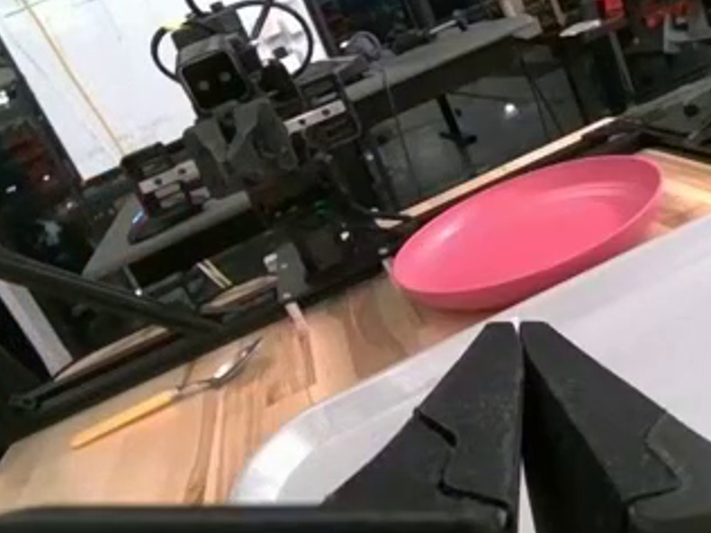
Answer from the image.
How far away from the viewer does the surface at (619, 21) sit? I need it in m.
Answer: The surface at (619, 21) sits about 2.233m away.
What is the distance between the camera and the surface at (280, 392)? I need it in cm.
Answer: Roughly 60.8cm from the viewpoint.
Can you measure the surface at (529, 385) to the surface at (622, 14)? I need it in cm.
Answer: I get 244.7cm.
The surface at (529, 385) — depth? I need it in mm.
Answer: Maybe 84mm.
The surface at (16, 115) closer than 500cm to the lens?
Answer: Yes.
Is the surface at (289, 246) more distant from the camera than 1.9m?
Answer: No.
